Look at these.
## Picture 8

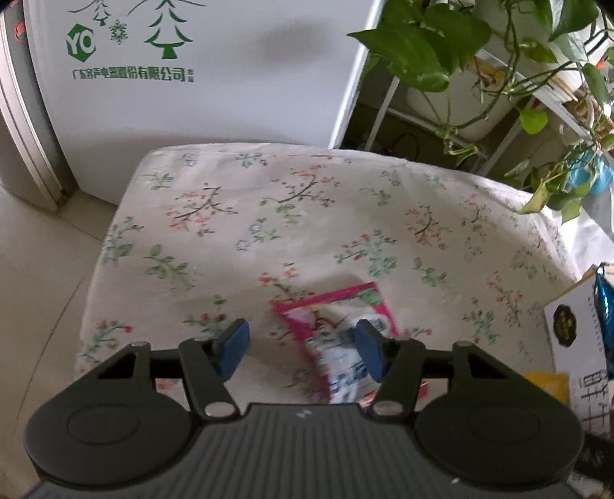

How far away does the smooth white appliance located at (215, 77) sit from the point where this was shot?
23.0 centimeters
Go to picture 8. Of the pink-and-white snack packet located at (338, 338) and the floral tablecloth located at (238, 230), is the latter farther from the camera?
yep
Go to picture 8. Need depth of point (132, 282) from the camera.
16.8 centimeters
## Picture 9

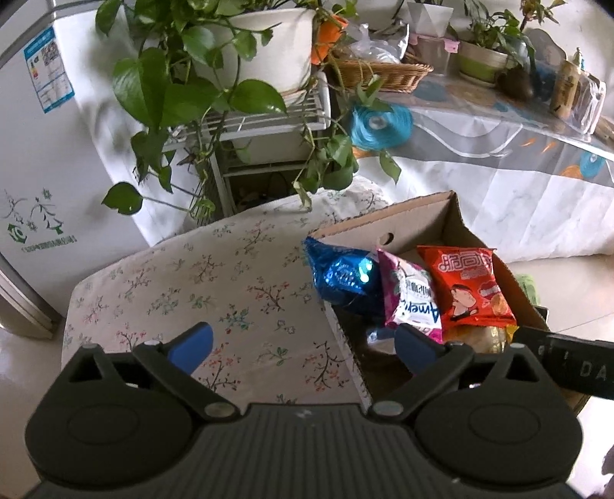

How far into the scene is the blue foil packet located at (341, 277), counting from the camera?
22.9 centimeters
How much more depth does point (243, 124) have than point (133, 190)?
5.3 centimeters
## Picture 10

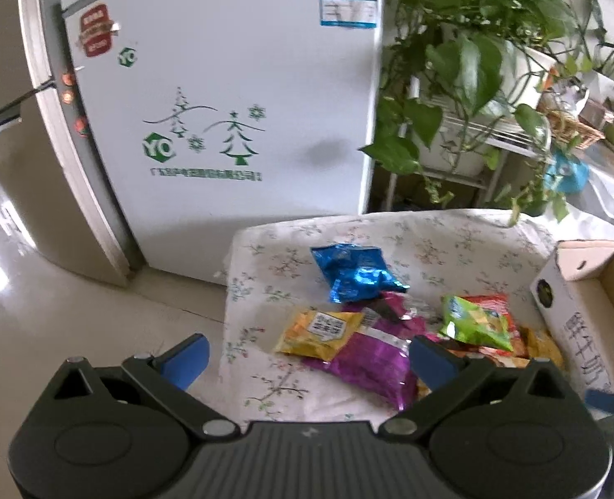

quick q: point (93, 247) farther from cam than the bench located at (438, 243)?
yep
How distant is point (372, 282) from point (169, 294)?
58.4 centimeters
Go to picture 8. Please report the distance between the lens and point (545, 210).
34.1 centimeters
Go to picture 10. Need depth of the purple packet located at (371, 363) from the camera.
26.4 centimeters
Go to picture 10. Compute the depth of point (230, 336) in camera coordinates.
32.6 centimeters
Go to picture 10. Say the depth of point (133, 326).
65.5 centimeters
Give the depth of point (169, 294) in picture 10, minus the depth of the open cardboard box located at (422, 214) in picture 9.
40.3 centimeters
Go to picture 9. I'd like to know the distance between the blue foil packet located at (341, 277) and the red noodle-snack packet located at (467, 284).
13.0 centimeters
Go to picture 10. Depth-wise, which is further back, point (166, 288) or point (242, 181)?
point (166, 288)
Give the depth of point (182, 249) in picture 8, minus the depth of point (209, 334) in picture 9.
6.3 centimeters
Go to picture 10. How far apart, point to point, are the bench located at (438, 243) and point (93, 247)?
73.6 centimeters
